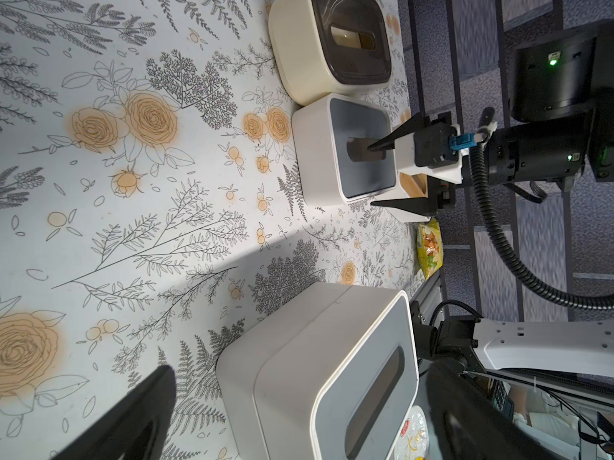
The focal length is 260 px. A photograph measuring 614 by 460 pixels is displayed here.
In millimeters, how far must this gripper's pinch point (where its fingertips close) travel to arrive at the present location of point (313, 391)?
95

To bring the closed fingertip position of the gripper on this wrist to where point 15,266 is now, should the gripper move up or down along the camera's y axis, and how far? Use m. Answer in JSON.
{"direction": "up", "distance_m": 0.029}

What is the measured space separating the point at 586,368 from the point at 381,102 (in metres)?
0.506

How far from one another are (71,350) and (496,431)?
0.229 metres

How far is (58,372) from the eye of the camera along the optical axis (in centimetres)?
16.2

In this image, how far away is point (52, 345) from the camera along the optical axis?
16.0 centimetres

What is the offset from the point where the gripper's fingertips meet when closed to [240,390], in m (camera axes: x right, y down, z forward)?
(-0.053, 0.077, 0.121)

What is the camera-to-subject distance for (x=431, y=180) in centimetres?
30.9

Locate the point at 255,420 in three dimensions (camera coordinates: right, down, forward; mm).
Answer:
(-42, 145, 210)

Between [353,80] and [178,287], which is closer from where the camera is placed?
[178,287]

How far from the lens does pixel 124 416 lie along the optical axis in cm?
6.8

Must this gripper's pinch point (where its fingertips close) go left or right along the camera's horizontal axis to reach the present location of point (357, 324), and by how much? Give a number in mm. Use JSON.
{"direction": "right", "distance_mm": 49}

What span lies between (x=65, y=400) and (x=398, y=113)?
0.679m

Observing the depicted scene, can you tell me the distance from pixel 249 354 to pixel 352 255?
25.1 cm

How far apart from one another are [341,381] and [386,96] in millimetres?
544

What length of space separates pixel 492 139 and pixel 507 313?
62.5cm

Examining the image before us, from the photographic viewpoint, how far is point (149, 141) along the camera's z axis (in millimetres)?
207

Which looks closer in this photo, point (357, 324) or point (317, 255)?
point (357, 324)

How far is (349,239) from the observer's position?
42.8 cm

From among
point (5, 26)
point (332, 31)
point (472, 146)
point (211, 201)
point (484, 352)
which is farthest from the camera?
point (484, 352)

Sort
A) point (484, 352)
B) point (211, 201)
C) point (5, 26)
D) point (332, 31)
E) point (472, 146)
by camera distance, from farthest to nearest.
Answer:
point (484, 352) → point (332, 31) → point (472, 146) → point (211, 201) → point (5, 26)

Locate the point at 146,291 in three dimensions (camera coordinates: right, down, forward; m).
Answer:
(-0.128, 0.045, 0.201)

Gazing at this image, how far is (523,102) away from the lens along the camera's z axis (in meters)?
0.250

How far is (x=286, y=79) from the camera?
0.313m

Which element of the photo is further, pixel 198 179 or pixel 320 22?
pixel 320 22

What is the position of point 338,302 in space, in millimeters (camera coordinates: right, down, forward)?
(34, 74, 287)

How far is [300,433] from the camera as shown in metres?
0.170
